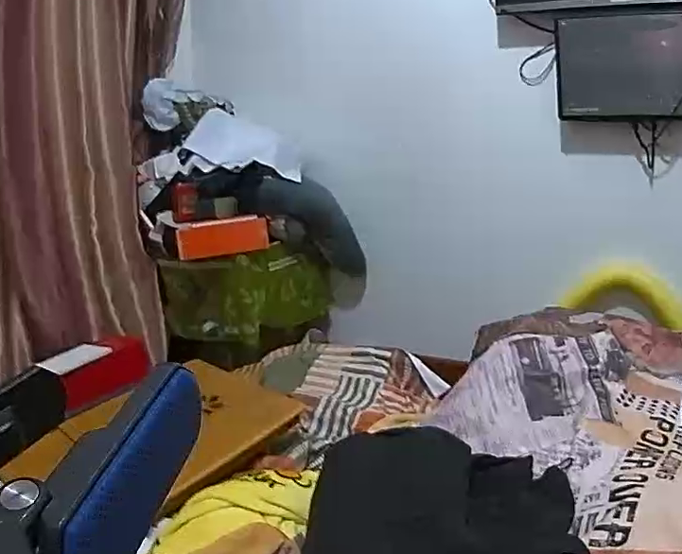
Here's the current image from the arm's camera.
3D dist the spot at (573, 528) to the spot at (202, 23) (meters):
2.24
3D dist the spot at (273, 46) to the spot at (265, 379) (meters):
1.26
3D dist the spot at (312, 458) to the spot at (600, 15) (meters):
1.26
the spot at (265, 379) distance from viewpoint (meters):
1.33
the spot at (202, 23) camera distance (meters):
2.18
the spot at (573, 528) z-depth (meters):
0.56
measured depth of the spot at (600, 15) (meters):
1.29
viewer distance to the spot at (551, 211) (meters):
1.59
